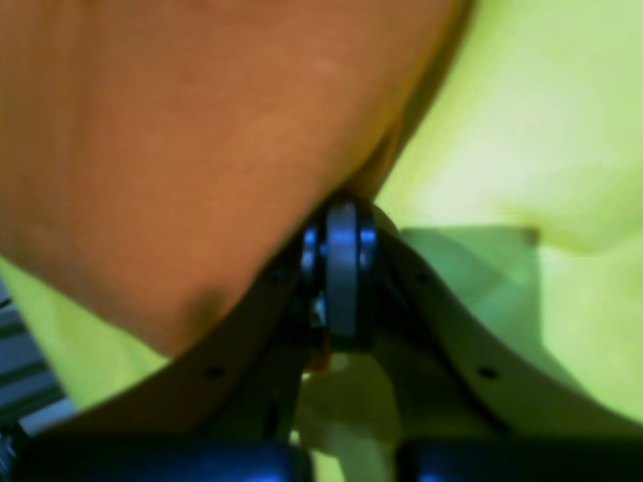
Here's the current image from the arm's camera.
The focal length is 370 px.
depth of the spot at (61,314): 6.2 inches.
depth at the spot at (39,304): 6.3 inches.
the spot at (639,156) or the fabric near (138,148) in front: The spot at (639,156).
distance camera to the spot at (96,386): 6.2 inches.
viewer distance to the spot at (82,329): 6.1 inches.
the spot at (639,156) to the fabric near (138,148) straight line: 5.7 inches.
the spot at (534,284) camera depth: 3.8 inches.
